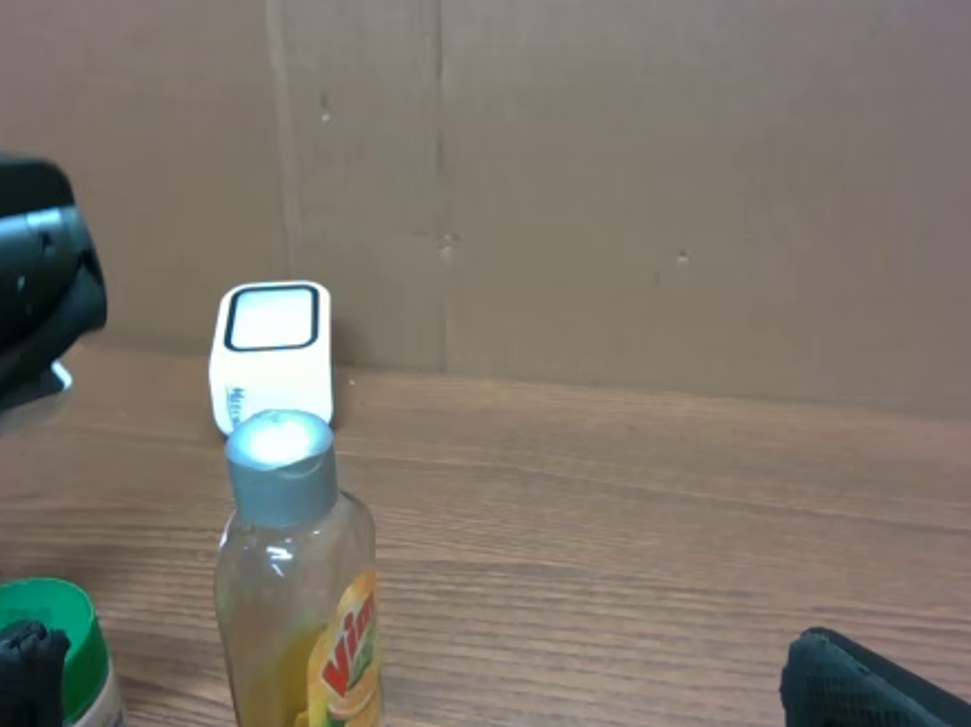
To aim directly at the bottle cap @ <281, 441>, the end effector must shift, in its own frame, down.
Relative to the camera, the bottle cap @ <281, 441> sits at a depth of 21 centimetres.
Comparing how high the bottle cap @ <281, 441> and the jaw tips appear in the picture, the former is higher.
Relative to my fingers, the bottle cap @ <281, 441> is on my left.
